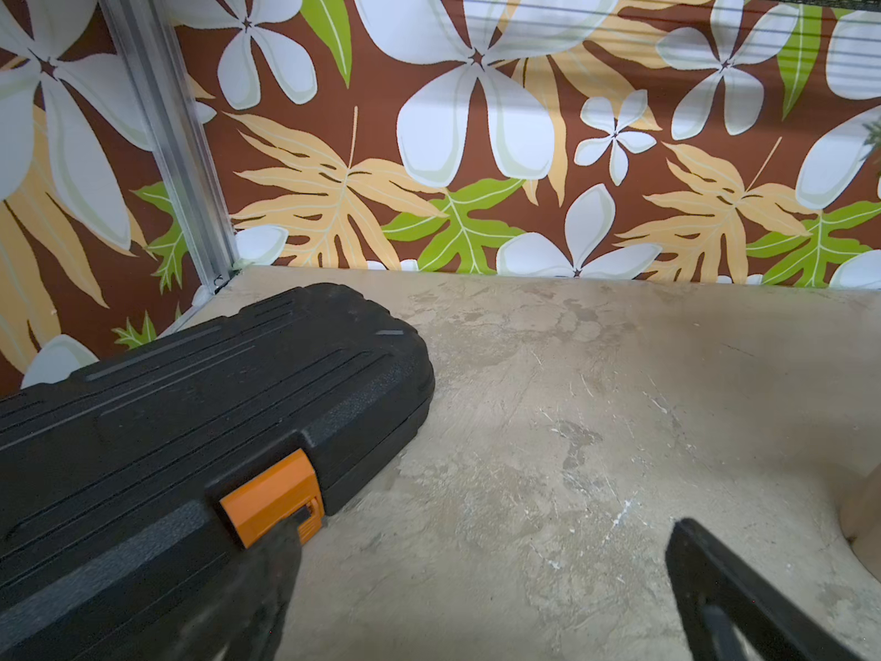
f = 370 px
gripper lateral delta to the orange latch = 3.7in to the left
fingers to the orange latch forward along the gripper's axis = 2.4in
